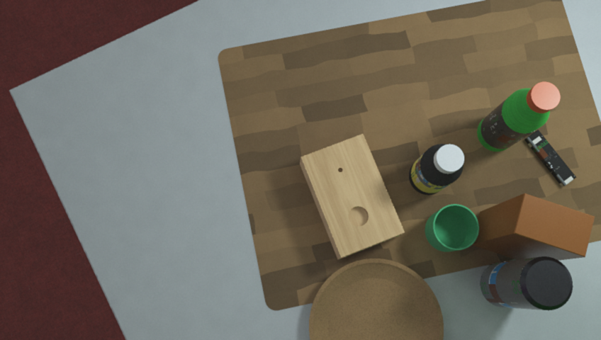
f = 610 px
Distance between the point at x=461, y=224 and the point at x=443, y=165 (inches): 5 inches
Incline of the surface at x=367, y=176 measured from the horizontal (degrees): 0 degrees
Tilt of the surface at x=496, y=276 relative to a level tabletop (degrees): 90 degrees
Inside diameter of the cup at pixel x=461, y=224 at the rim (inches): 2 inches
